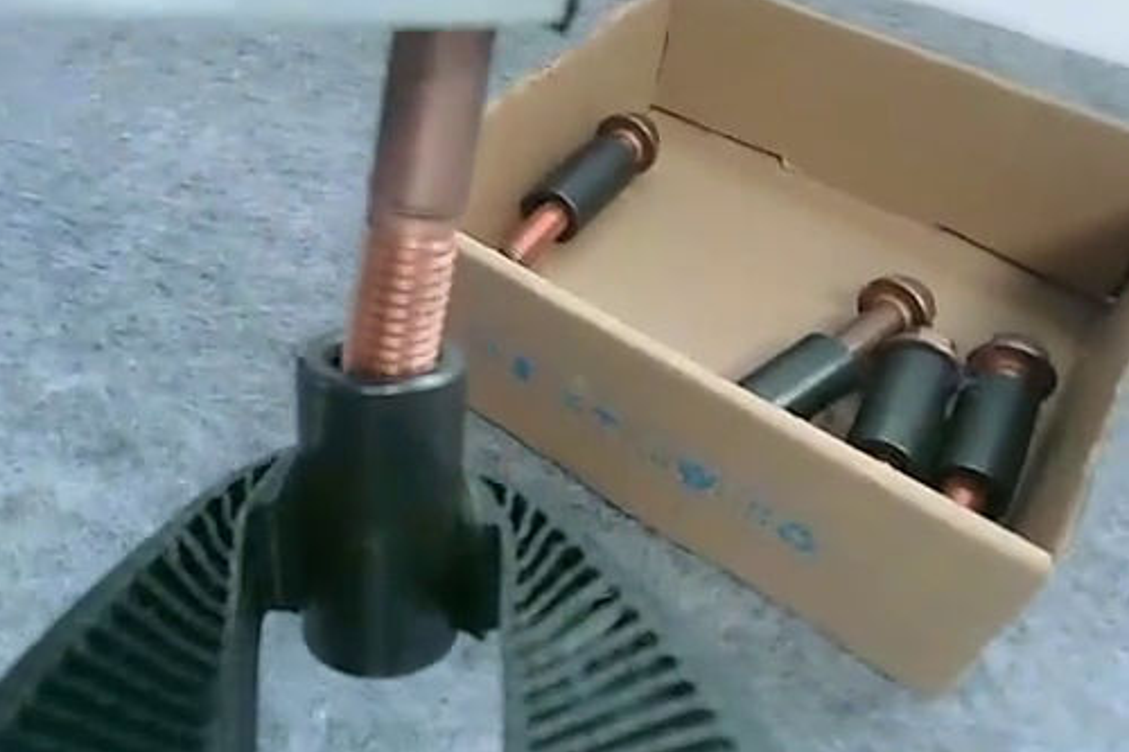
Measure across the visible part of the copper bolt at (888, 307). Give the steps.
Physical span ~ 2.7 cm
Edges: (839, 329), (930, 289)
Apparent span = sqrt((930 - 839)**2 + (329 - 289)**2) = 99 px
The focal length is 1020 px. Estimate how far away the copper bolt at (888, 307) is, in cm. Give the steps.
Depth = focal length * physical span / apparent span = 1020 * 2.7 / 99 = 27.8 cm
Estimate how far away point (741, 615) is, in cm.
21.8
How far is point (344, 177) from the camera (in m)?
0.320
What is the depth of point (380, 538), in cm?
10.7
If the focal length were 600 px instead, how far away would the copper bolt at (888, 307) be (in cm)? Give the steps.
Depth = focal length * physical span / apparent span = 600 * 2.7 / 99 = 16.4 cm
